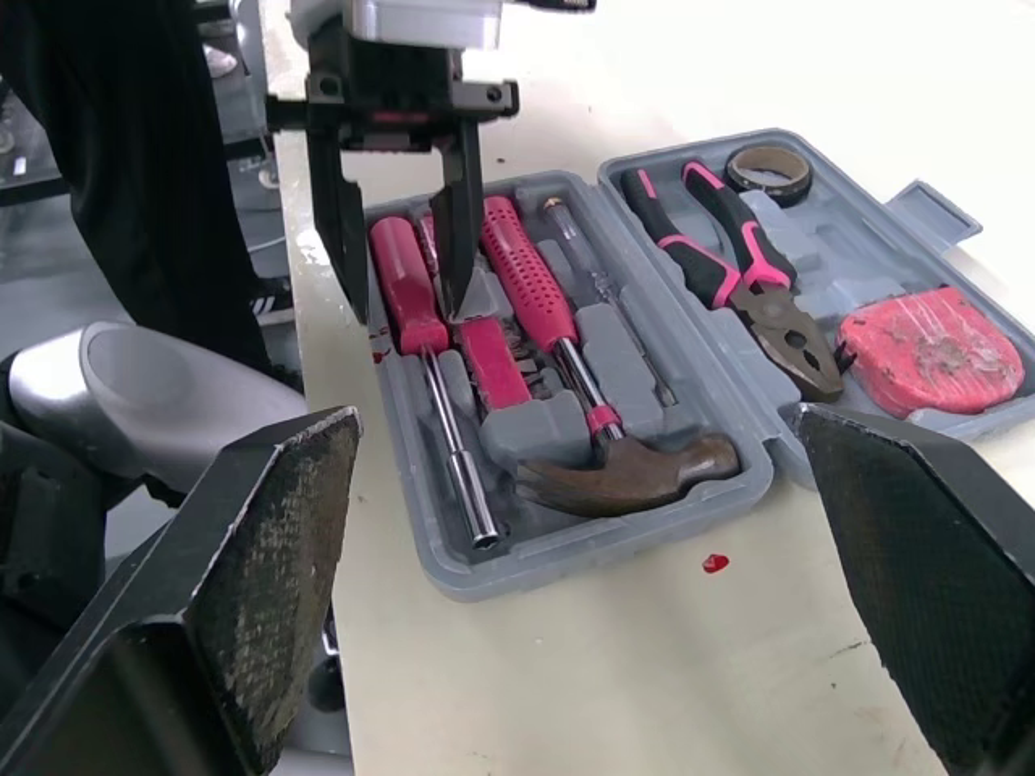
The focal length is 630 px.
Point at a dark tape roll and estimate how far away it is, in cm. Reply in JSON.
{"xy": [752, 160], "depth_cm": 32.8}
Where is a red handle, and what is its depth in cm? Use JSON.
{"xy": [534, 291], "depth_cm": 26.1}
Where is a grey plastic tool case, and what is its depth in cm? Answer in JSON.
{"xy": [861, 251], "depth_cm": 29.3}
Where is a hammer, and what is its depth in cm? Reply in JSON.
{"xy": [637, 477], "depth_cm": 20.2}
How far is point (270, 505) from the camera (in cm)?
6.8
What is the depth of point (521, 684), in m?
0.18
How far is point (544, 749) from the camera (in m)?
0.17
